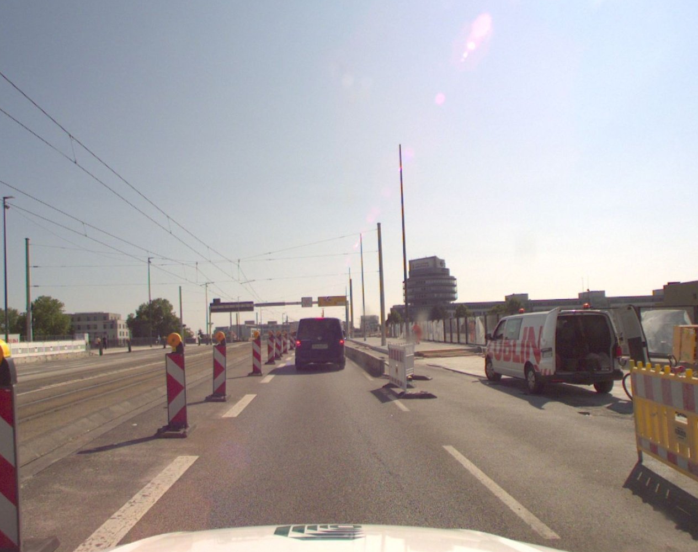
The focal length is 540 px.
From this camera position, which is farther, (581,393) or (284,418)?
(581,393)

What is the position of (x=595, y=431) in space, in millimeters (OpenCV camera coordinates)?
(3480, 2197, 7734)

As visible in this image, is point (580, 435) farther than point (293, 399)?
No

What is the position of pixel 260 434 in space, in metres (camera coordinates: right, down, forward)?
(-1.31, 2.29, 7.59)

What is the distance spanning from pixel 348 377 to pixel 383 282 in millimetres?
26800

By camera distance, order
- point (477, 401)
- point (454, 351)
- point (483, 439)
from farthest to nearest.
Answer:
point (454, 351)
point (477, 401)
point (483, 439)

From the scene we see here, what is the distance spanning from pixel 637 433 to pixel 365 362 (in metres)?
16.5

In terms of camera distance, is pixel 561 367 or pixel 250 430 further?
pixel 561 367

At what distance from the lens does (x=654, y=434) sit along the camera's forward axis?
5641 millimetres

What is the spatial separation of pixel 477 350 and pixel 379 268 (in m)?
14.6

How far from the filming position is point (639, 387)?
5926 millimetres

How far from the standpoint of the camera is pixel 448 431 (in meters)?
7.69

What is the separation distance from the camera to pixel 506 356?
14.9 meters

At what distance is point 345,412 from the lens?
9.55 metres

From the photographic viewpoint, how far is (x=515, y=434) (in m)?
7.53

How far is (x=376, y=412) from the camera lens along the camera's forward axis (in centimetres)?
958

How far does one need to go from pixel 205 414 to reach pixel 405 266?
77.5 ft

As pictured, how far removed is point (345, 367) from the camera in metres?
20.7

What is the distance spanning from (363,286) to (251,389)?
4787 cm

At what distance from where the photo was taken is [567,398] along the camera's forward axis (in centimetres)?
1203

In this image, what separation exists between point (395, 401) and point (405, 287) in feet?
68.8

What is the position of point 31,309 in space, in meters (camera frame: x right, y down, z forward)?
(-25.74, 2.70, 41.41)

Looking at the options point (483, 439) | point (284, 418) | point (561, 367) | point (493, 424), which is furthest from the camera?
point (561, 367)
